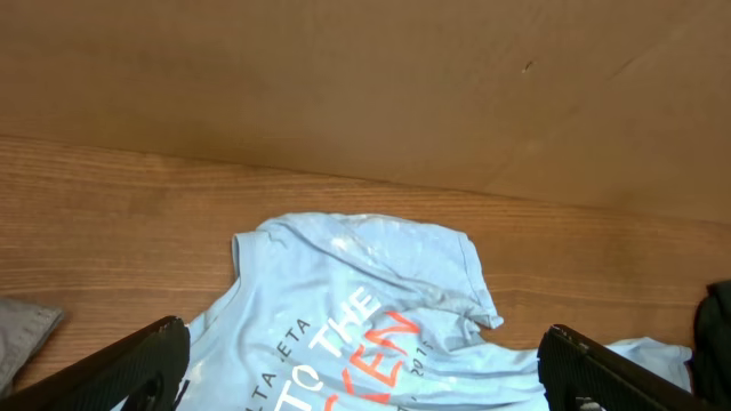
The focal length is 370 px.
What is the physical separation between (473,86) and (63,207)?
17.28 inches

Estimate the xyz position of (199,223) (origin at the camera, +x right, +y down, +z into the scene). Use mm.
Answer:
(-191, 18, 419)

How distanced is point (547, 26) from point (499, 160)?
0.21 m

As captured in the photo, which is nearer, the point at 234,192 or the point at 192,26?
the point at 192,26

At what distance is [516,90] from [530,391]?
35.2 cm

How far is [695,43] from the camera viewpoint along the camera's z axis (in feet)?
1.10

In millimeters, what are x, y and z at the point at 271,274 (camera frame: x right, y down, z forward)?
(-108, 76, 414)

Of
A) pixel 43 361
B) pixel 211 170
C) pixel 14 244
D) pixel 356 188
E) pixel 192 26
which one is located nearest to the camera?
pixel 192 26

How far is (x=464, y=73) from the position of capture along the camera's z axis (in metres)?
0.35

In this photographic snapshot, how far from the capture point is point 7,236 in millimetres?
354

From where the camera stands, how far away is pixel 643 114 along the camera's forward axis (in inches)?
16.70

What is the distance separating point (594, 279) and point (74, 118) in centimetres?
71.2

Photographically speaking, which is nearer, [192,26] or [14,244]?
[192,26]

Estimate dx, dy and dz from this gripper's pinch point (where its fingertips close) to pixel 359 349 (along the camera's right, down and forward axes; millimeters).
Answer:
(-8, 122, 307)

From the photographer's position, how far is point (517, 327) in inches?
19.14

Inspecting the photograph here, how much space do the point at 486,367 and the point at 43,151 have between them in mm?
557

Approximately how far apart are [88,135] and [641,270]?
2.678 feet

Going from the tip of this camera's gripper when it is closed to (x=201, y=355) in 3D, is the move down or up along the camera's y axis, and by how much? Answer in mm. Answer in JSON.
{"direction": "down", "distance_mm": 109}

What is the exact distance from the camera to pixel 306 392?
0.37 meters

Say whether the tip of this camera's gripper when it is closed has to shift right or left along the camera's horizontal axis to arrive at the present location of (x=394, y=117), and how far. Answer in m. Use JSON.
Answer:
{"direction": "right", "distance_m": 0.030}

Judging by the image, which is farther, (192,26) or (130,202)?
(130,202)

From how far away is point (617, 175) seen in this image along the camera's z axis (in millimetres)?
551

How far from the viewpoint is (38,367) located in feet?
1.03

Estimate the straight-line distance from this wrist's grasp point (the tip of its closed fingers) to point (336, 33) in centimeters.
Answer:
27.3

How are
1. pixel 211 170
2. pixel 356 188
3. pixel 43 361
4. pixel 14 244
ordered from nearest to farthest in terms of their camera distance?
pixel 43 361 → pixel 14 244 → pixel 211 170 → pixel 356 188

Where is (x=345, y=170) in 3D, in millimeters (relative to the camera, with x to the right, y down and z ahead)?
(-30, -48, 497)

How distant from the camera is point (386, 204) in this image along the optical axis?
1.692ft
